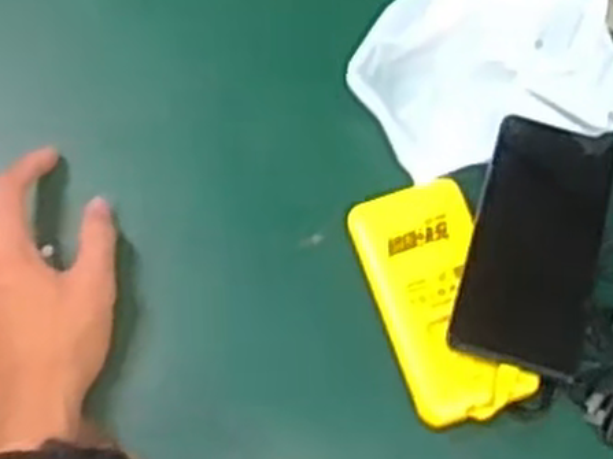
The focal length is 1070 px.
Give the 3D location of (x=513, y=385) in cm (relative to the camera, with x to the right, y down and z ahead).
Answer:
(11.0, 8.3, 56.0)

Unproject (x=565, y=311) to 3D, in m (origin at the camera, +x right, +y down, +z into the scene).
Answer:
(0.145, 0.046, 0.590)

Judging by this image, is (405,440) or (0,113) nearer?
(405,440)

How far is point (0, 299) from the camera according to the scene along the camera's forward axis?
0.578 metres

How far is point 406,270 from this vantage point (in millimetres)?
600

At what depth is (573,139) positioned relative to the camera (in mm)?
629

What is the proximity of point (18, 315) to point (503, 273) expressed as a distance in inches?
10.38

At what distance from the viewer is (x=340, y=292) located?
1.999 ft

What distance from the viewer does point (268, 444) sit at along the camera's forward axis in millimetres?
590

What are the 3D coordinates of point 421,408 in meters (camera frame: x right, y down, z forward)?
(0.062, 0.097, 0.572)

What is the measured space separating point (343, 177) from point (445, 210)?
6.4cm

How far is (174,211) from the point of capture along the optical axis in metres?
0.645

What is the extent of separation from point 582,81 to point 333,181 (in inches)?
6.44

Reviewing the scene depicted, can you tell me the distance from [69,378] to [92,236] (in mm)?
88

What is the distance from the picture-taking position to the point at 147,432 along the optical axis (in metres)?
0.596

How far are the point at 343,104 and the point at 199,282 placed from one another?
0.448 ft

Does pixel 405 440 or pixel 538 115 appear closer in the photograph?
pixel 405 440

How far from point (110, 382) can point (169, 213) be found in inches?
4.18

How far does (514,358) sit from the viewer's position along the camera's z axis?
0.573 m

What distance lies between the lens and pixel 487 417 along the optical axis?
561mm

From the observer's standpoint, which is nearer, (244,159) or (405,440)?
(405,440)
